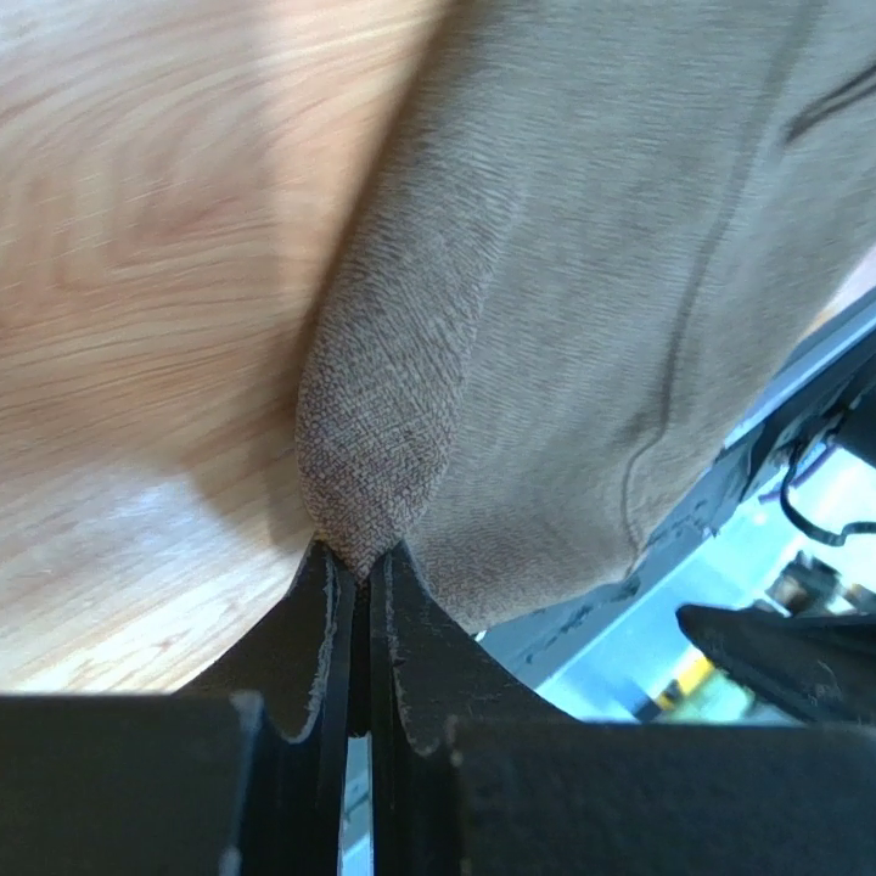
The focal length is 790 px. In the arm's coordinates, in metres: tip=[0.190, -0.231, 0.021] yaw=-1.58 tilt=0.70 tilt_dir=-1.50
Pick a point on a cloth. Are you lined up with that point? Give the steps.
Cloth: at (655, 162)
Where the gripper would land, going straight down: (305, 489)
Gap right in the image ≈ 0.089 m
Gap up in the image ≈ 0.043 m
Image right, in the arm's axes = (cos(yaw), sin(yaw)) = (cos(-1.58), sin(-1.58)) = (-0.009, -1.000)
Image up, in the arm's axes = (-sin(yaw), cos(yaw)) = (1.000, -0.009)
Move = gap right × image right + gap up × image up = 0.089 × (-0.009, -1.000) + 0.043 × (1.000, -0.009) = (0.042, -0.089) m
New position = tip + move = (0.190, -0.231) + (0.042, -0.089) = (0.232, -0.320) m
Distance to move = √(0.042² + (-0.089)²) = 0.098 m
Lined up (within 0.02 m)? 0.098 ≥ 0.02, so no
